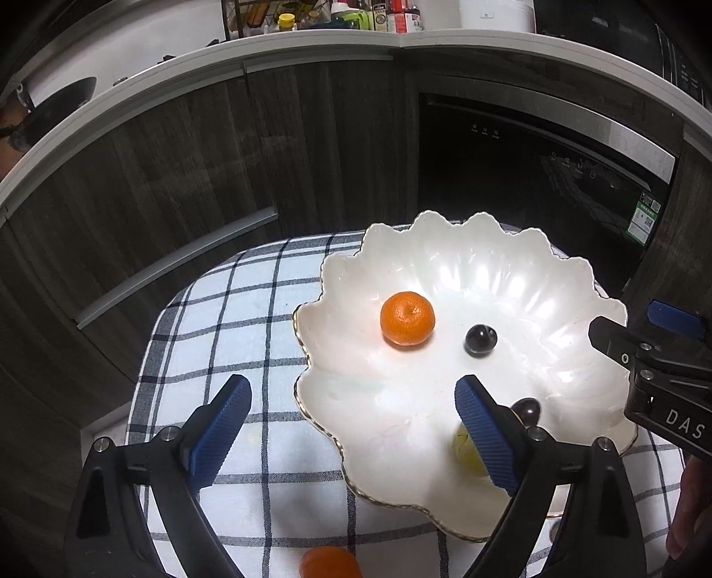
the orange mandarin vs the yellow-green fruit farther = the orange mandarin
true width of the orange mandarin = 4.6 cm
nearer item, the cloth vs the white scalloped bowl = the white scalloped bowl
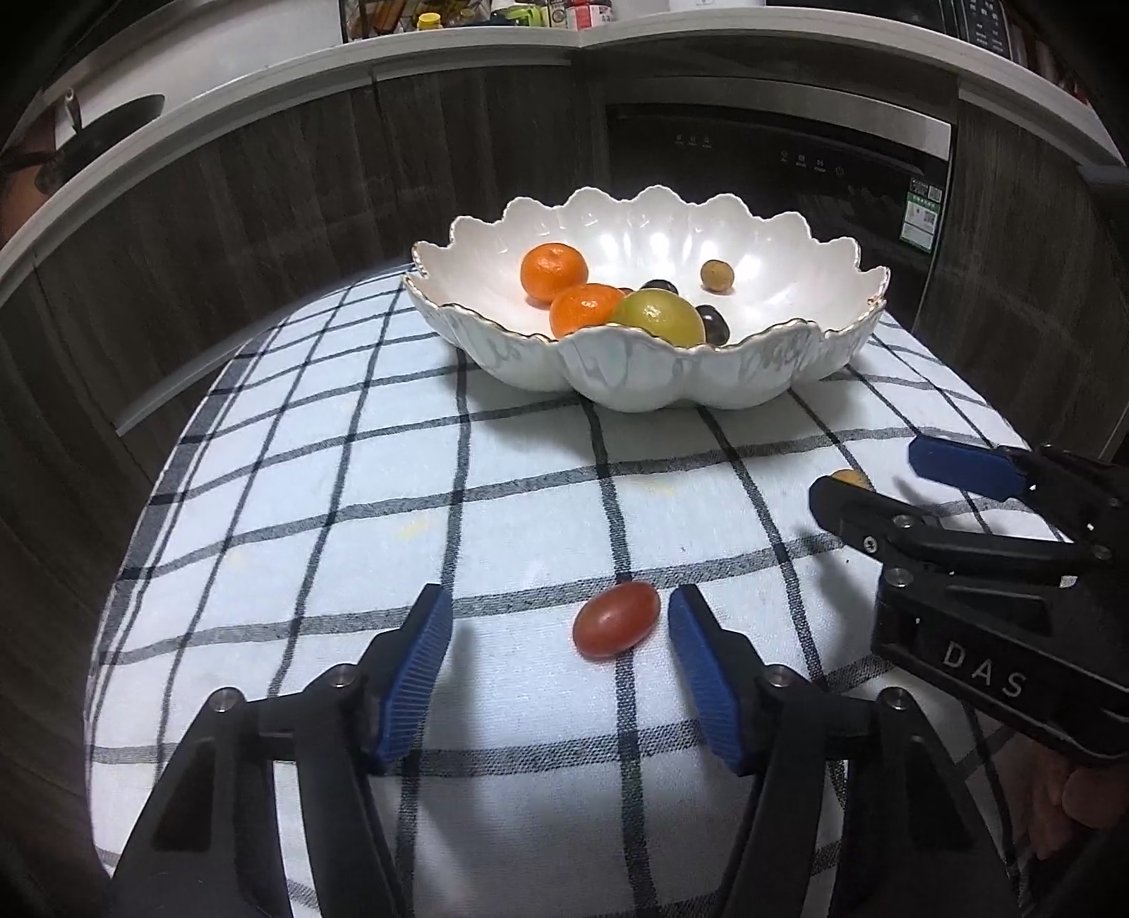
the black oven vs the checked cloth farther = the black oven
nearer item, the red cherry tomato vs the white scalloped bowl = the red cherry tomato
